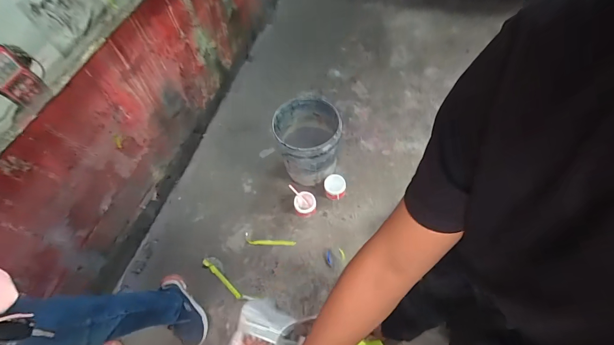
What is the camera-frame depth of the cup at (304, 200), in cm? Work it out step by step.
Edges: (291, 184), (299, 215)
True span across the line of sight ≈ 16.1 cm
Span in pixels = √((299 − 291)² + (215 − 184)²) = 32 px
Focal length ≈ 300 px
Distance = focal length × true span / span in pixels = 300 × 16.1 / 32 = 150.9 cm
